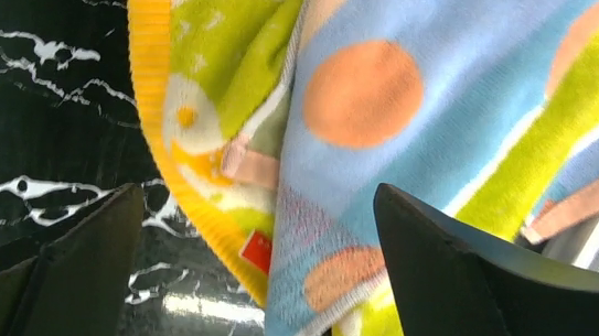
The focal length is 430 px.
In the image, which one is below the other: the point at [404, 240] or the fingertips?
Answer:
The point at [404, 240]
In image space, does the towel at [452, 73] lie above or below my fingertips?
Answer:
Above
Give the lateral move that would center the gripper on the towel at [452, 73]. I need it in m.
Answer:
Right by 0.072 metres
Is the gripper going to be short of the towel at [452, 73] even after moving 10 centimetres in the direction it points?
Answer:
Nope
